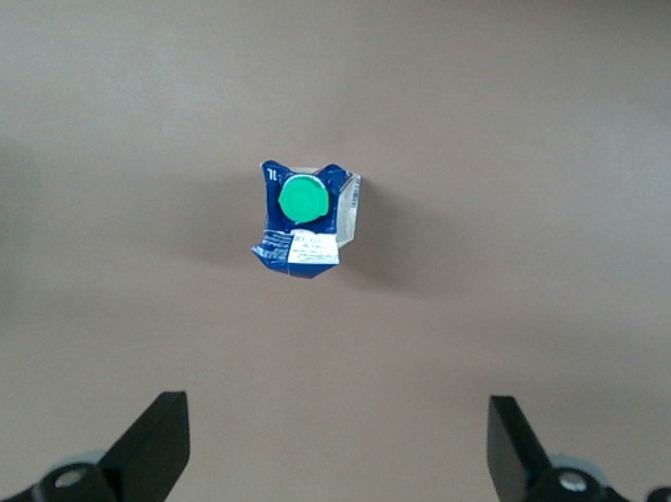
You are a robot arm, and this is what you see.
In this image, is the green cap narrower than 0.06 m?
yes
What depth does the camera see the green cap at? A rough figure will do.
0.35 m
